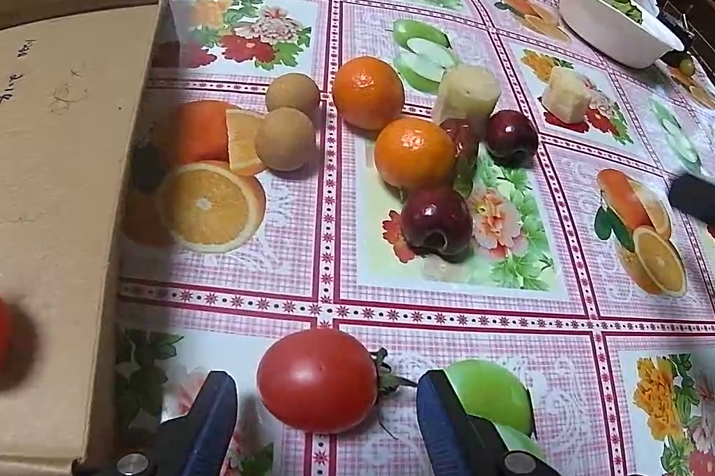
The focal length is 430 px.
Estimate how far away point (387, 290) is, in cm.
16.4
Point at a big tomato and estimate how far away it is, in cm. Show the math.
Location: (318, 379)
Endpoints: (256, 372), (378, 388)
Apparent size = sqrt((378 - 256)^2 + (388 - 372)^2) = 123 px
Actual size: about 3.6 cm
Distance = focal length * actual size / apparent size = 430 * 3.6 / 123 = 12.6 cm
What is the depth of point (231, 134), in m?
0.194
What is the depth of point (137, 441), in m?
0.123
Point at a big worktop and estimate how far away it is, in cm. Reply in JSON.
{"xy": [487, 301], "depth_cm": 16.7}
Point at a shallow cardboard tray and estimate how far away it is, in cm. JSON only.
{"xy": [20, 113], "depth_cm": 17.7}
